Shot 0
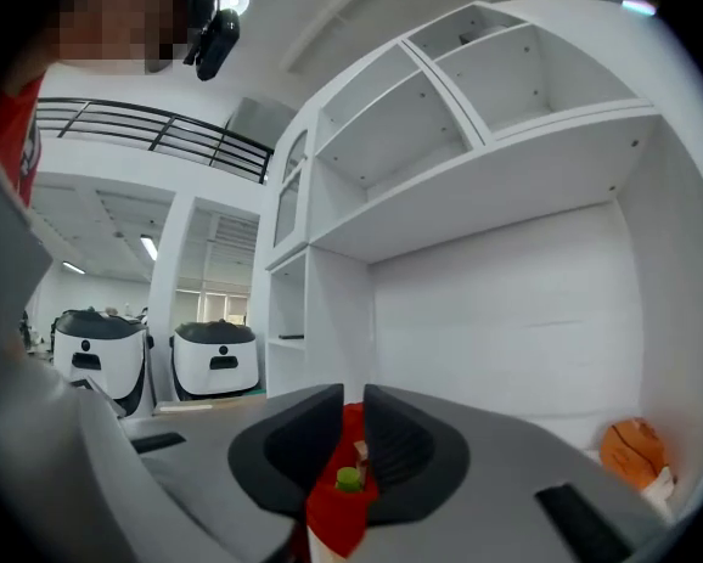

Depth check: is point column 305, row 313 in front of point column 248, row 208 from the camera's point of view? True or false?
True
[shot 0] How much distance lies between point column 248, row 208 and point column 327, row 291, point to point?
2006mm
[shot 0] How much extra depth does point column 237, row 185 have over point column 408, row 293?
1336mm
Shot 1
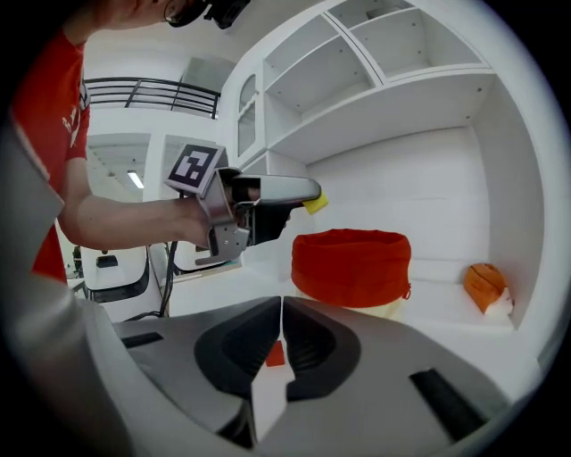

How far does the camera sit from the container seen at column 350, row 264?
122mm
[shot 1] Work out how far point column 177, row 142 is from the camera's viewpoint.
1494mm
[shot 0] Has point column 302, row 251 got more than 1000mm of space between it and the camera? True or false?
False
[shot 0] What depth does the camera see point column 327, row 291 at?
448mm
